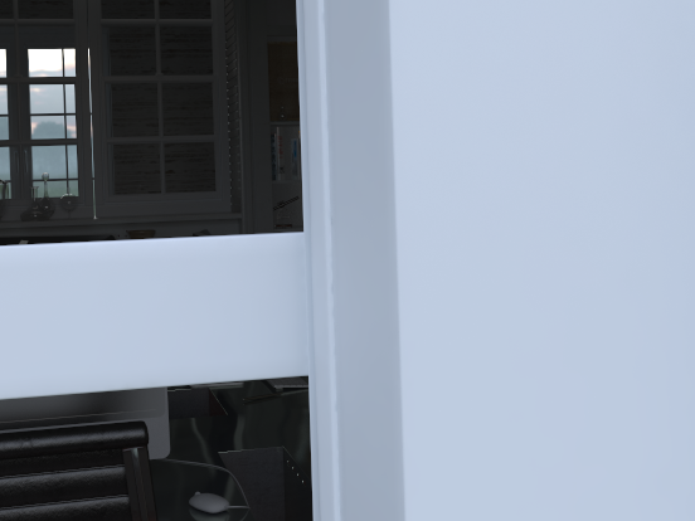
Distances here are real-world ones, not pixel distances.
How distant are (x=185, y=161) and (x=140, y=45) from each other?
671 millimetres

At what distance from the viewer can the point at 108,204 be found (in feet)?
19.6

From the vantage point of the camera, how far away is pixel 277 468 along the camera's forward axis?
9.27ft

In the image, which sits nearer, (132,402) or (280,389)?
(132,402)

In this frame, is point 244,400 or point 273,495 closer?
point 273,495

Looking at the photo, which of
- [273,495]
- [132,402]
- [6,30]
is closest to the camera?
[132,402]

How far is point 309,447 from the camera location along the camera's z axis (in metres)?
2.81

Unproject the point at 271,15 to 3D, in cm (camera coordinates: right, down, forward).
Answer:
(-60, -190, 855)

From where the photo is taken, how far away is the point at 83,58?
5864 mm

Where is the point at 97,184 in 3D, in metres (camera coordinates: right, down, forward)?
(-1.34, -0.41, 5.93)

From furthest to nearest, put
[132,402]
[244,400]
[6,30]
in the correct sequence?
1. [6,30]
2. [244,400]
3. [132,402]

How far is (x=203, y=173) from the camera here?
6094 millimetres

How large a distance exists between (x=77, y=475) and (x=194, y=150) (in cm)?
436

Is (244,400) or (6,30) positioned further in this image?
(6,30)

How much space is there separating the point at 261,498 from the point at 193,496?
49 centimetres

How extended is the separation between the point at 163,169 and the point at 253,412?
302 centimetres

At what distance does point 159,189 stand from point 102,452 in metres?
4.30

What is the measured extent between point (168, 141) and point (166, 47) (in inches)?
20.2

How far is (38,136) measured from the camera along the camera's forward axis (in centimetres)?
586

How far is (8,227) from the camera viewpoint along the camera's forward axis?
5.52 metres

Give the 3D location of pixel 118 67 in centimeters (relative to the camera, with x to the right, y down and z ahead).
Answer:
(-123, -104, 594)

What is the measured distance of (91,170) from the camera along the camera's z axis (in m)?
5.92

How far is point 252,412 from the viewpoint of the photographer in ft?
10.6
